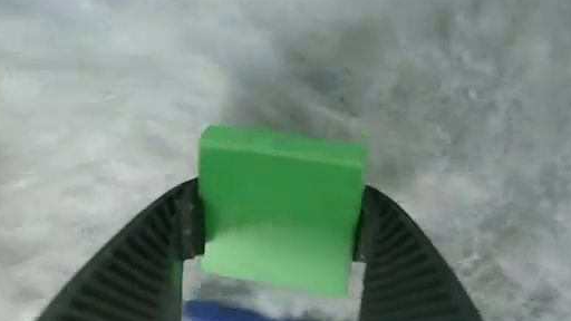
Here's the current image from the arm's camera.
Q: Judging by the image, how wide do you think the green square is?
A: approx. 0.036 meters
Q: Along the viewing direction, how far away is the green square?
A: approx. 0.113 meters
